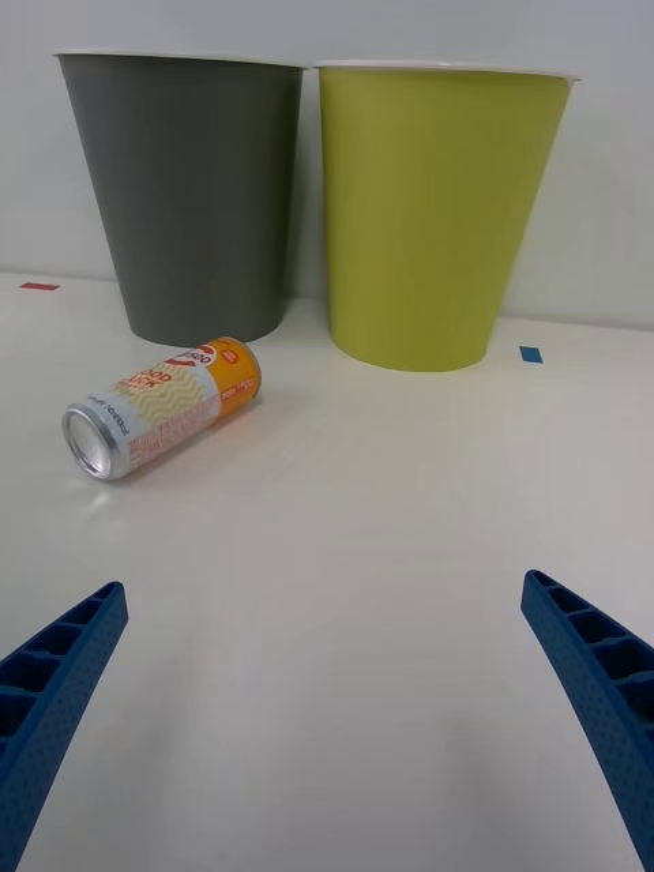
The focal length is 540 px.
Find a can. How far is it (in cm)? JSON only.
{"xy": [121, 428], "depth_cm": 30.8}
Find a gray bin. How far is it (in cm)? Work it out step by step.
Location: (191, 185)
Edges: (160, 342), (181, 56)
Size in pixels = sqrt((181 - 160)^2 + (342 - 56)^2) = 287 px
True size: about 23.4 cm
Depth = focal length * true size / size in pixels = 540 * 23.4 / 287 = 44.0 cm
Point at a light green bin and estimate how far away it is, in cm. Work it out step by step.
Location: (428, 200)
Edges: (428, 369), (447, 66)
Size in pixels = sqrt((447 - 428)^2 + (369 - 66)^2) = 304 px
True size: about 22.8 cm
Depth = focal length * true size / size in pixels = 540 * 22.8 / 304 = 40.5 cm
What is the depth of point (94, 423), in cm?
30.4
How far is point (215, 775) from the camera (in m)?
0.193
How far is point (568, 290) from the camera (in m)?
0.591
